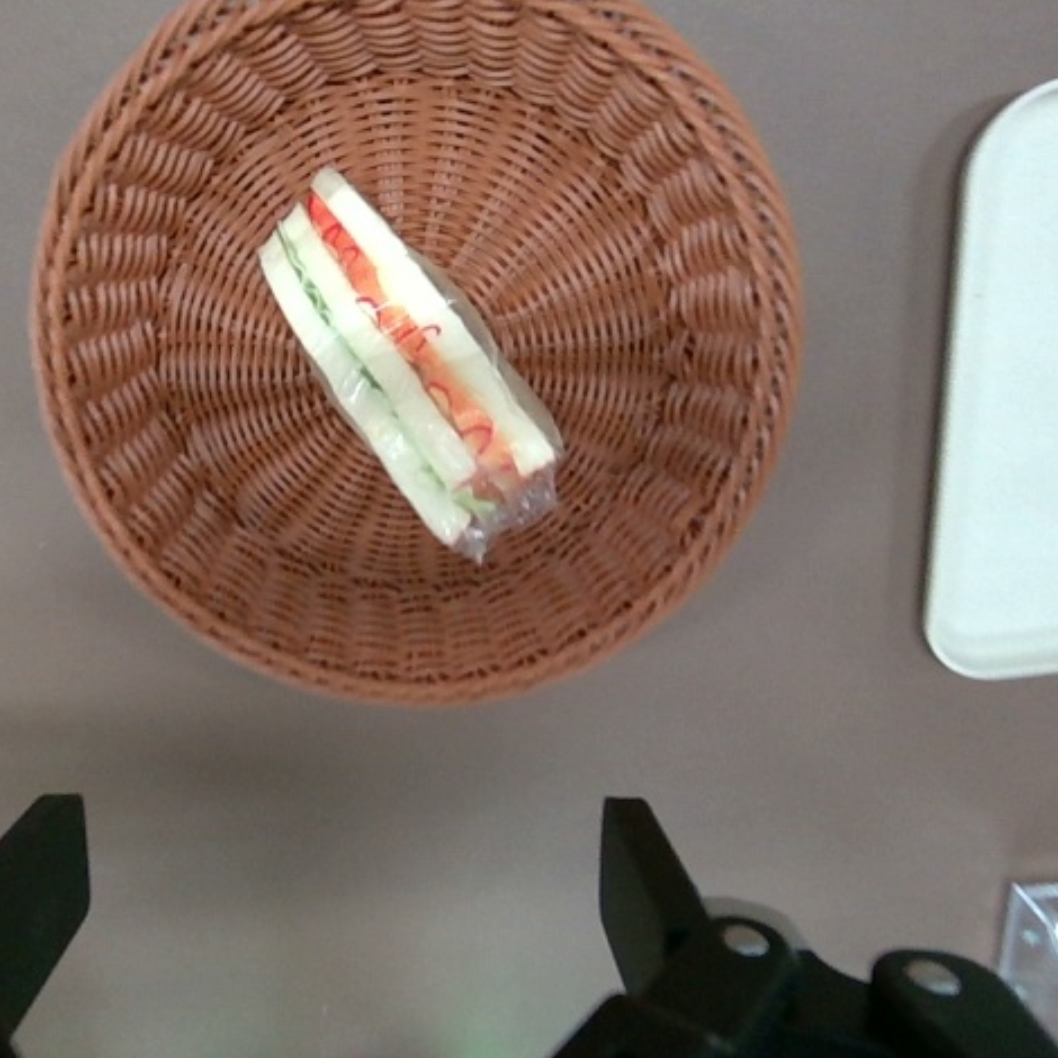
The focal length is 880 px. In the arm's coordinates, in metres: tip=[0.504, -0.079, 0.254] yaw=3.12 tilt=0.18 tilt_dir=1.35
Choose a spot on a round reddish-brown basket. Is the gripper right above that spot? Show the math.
Round reddish-brown basket: pixel (140, 541)
Going straight down, the gripper lands at: (405, 457)
Gap right in the image ~ -0.110 m
Gap up in the image ~ -0.023 m
Image right, in the arm's axes = (cos(yaw), sin(yaw)) = (cos(3.12), sin(3.12)) = (-1.000, 0.022)
Image up, in the arm's axes = (-sin(yaw), cos(yaw)) = (-0.022, -1.000)
Move = gap right * image right + gap up * image up = -0.110 * (-1.000, 0.022) + (-0.023) * (-0.022, -1.000) = (0.111, 0.021) m
New position = tip + move = (0.504, -0.079) + (0.111, 0.021) = (0.615, -0.058) m
Distance to move = sqrt(0.111**2 + 0.021**2) = 0.113 m
Lined up (within 0.02 m)? 0.113 >= 0.02, so no
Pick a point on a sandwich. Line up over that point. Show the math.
Sandwich: pixel (404, 365)
Going straight down, the gripper lands at: (405, 457)
Gap right in the image ~ 0.004 m
Gap up in the image ~ 0.058 m
Image right, in the arm's axes = (cos(yaw), sin(yaw)) = (cos(3.12), sin(3.12)) = (-1.000, 0.022)
Image up, in the arm's axes = (-sin(yaw), cos(yaw)) = (-0.022, -1.000)
Move = gap right * image right + gap up * image up = 0.004 * (-1.000, 0.022) + 0.058 * (-0.022, -1.000) = (-0.005, -0.058) m
New position = tip + move = (0.504, -0.079) + (-0.005, -0.058) = (0.499, -0.137) m
Distance to move = sqrt((-0.005)**2 + (-0.058)**2) = 0.058 m
Lined up to begin with (within 0.02 m)? 0.058 >= 0.02, so no
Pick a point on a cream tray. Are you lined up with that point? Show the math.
Cream tray: pixel (1043, 386)
Going straight down, the gripper lands at: (405, 457)
Gap right in the image ~ 0.280 m
Gap up in the image ~ 0.033 m
Image right, in the arm's axes = (cos(yaw), sin(yaw)) = (cos(3.12), sin(3.12)) = (-1.000, 0.022)
Image up, in the arm's axes = (-sin(yaw), cos(yaw)) = (-0.022, -1.000)
Move = gap right * image right + gap up * image up = 0.280 * (-1.000, 0.022) + 0.033 * (-0.022, -1.000) = (-0.281, -0.027) m
New position = tip + move = (0.504, -0.079) + (-0.281, -0.027) = (0.223, -0.106) m
Distance to move = sqrt((-0.281)**2 + (-0.027)**2) = 0.282 m
Lined up (within 0.02 m)? 0.282 >= 0.02, so no
